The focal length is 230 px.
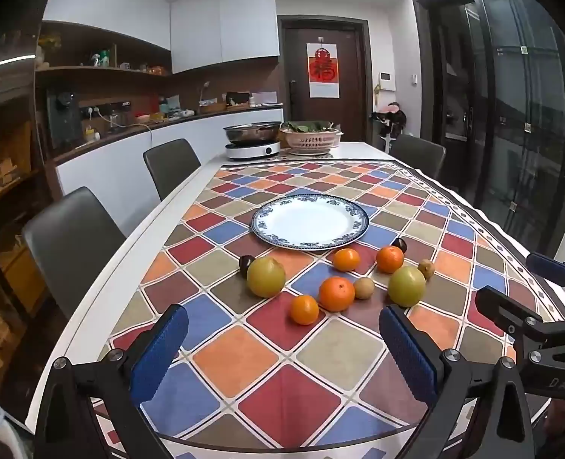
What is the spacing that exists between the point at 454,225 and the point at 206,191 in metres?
0.655

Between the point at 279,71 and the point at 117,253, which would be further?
the point at 279,71

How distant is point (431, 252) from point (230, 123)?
2.053m

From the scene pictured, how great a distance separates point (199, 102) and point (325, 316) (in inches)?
96.18

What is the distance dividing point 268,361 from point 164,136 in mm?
1730

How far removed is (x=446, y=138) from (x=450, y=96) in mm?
854

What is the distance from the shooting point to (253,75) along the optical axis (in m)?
1.962

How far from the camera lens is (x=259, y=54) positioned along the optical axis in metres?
1.635

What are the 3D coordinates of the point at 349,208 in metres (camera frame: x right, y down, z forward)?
(0.137, -0.044, 0.464)

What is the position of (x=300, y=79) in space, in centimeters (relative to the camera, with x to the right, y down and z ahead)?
(19.8, -164.6, 215.3)

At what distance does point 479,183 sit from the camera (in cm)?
117.9

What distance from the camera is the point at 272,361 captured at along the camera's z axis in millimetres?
202

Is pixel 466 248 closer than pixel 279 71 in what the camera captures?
Yes

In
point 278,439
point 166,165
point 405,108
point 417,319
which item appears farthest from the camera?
point 405,108

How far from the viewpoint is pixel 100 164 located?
2.730 ft

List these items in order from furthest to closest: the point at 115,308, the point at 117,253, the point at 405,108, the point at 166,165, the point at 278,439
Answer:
the point at 405,108, the point at 166,165, the point at 117,253, the point at 115,308, the point at 278,439

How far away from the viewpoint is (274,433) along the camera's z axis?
0.136 meters

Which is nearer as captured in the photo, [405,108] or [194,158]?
[194,158]

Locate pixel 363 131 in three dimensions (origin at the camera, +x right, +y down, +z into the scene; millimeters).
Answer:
(918, -1128, 2383)

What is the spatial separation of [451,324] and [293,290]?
20.9 cm

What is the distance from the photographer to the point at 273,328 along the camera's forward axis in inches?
9.42

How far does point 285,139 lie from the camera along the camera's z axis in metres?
1.013

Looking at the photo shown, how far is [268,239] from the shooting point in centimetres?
37.6
